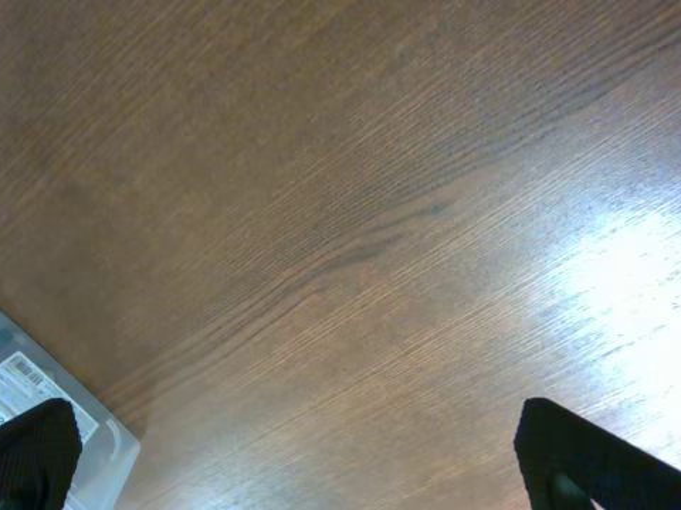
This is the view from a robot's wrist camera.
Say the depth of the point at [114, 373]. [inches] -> 13.5 inches
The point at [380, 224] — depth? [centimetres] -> 30.7 centimetres
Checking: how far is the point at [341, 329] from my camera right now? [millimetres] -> 330 millimetres
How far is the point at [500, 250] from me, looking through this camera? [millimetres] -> 313 millimetres
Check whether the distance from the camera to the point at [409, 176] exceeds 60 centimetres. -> No
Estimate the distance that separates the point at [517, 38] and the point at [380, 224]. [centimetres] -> 13.3 centimetres
